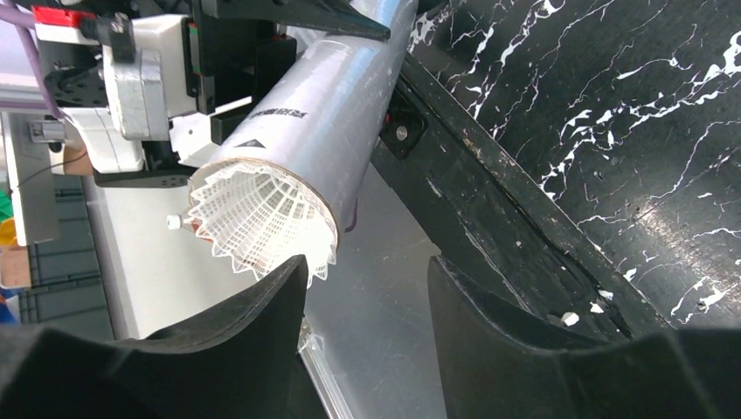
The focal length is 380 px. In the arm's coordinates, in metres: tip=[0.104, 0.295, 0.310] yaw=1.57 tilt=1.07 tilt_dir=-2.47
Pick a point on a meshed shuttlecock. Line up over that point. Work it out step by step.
Meshed shuttlecock: at (266, 222)
Where the gripper would land: (613, 214)
Offset right in the image ≈ -0.051 m
Offset up in the image ≈ 0.013 m (measured parallel to the ground, though from here the point appears below the landing spot)
Image right, in the arm's axes = (cos(yaw), sin(yaw)) = (cos(1.57), sin(1.57)) = (0.001, 1.000)
Image up, in the arm's axes = (-sin(yaw), cos(yaw)) = (-1.000, 0.001)
Move = offset right × image right + offset up × image up = -0.051 × (0.001, 1.000) + 0.013 × (-1.000, 0.001) = (-0.013, -0.051) m
Target = tip + move = (0.104, 0.295) + (-0.013, -0.051) = (0.091, 0.244) m
Length of the move = √((-0.013)² + (-0.051)²) = 0.053 m
Lined up already (within 0.02 m)? 0.053 ≥ 0.02, so no
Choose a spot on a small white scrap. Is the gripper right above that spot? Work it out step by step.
Small white scrap: at (570, 318)
Where the gripper would land: (613, 214)
Offset right in the image ≈ -0.034 m
Offset up in the image ≈ -0.111 m
Image right, in the arm's axes = (cos(yaw), sin(yaw)) = (cos(1.57), sin(1.57)) = (0.001, 1.000)
Image up, in the arm's axes = (-sin(yaw), cos(yaw)) = (-1.000, 0.001)
Move = offset right × image right + offset up × image up = -0.034 × (0.001, 1.000) + (-0.111) × (-1.000, 0.001) = (0.111, -0.034) m
Target = tip + move = (0.104, 0.295) + (0.111, -0.034) = (0.215, 0.261) m
Length of the move = √(0.111² + (-0.034)²) = 0.116 m
Lined up (within 0.02 m)? 0.116 ≥ 0.02, so no
